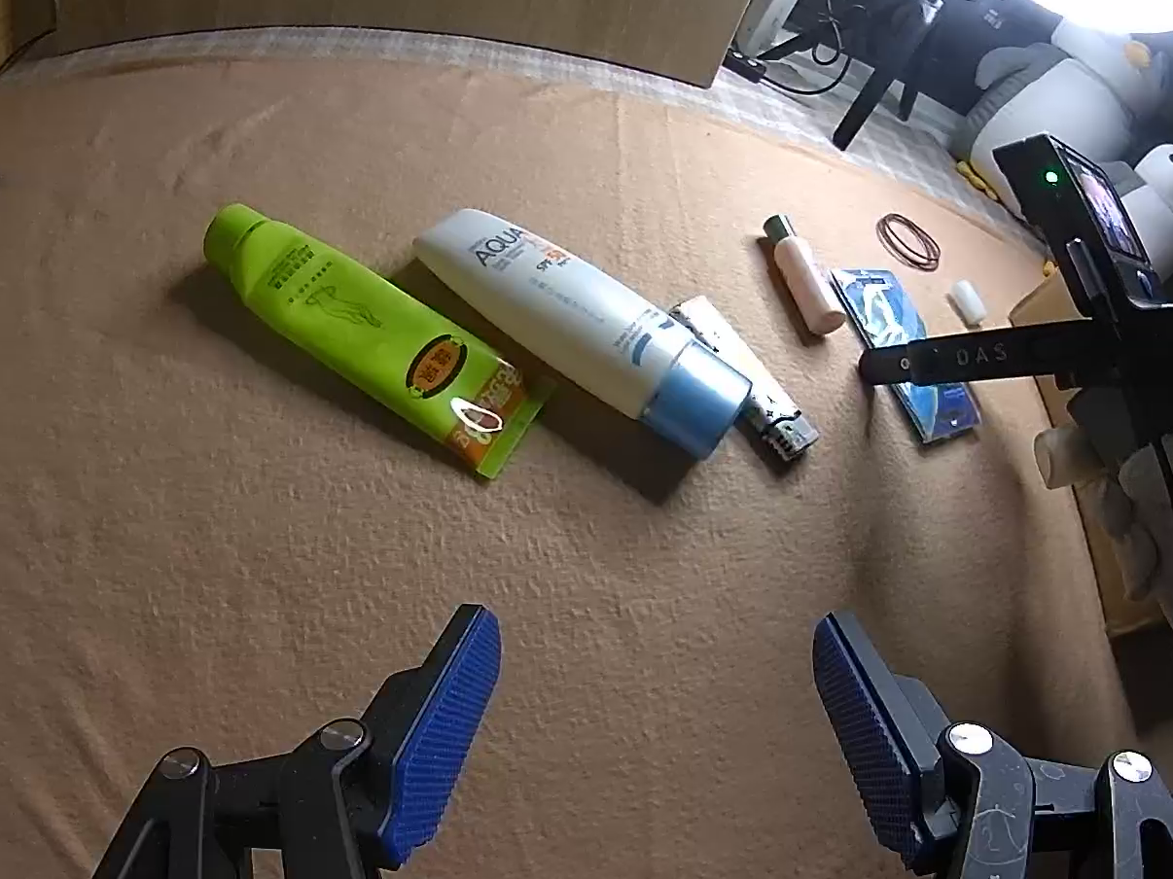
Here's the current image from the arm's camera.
the blue cap aperture needed: 29 mm
depth order the blue cap vs the pink bottle - farther: the pink bottle
depth to the green tube: 194 mm
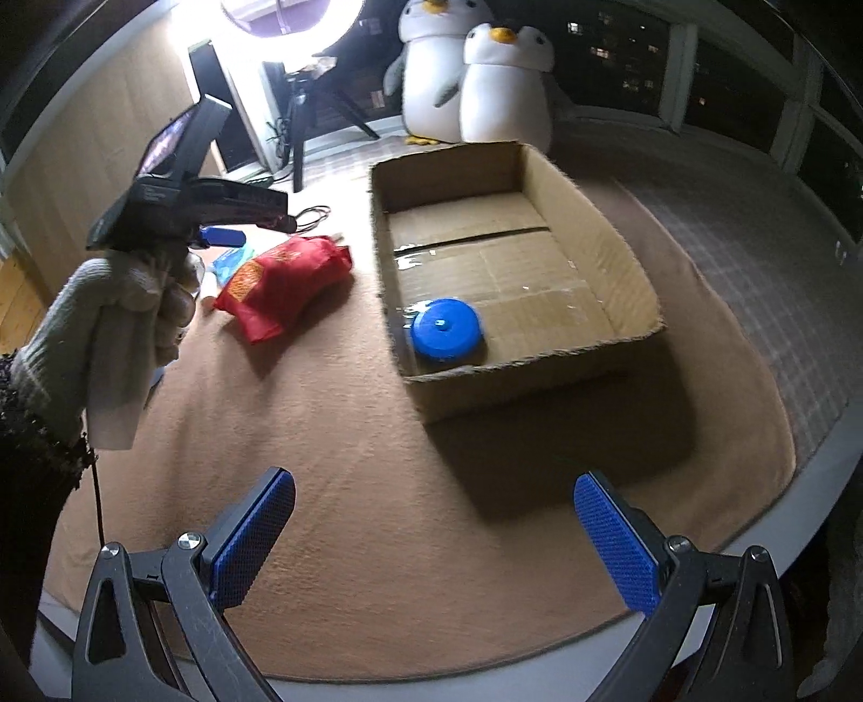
the blue round lid aperture needed: 48 mm
depth order the blue round lid vs the cardboard box - farther: the cardboard box
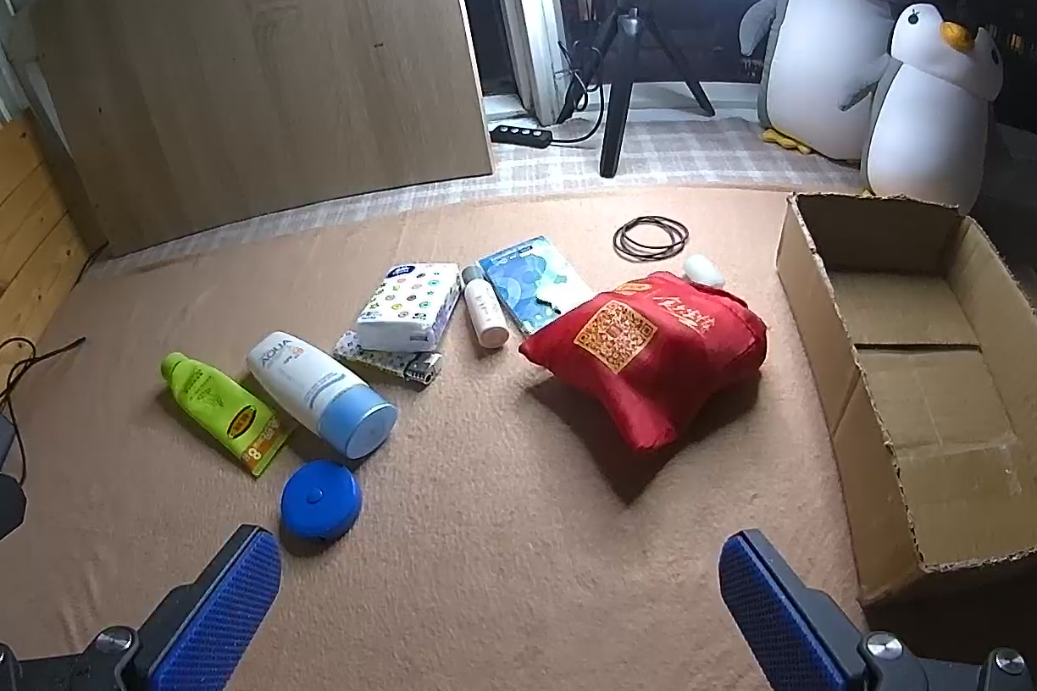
the pale blue cap at <356, 425> aperture needed: 39 mm
depth order the lime green tube vs the round blue tape measure - farther: the lime green tube
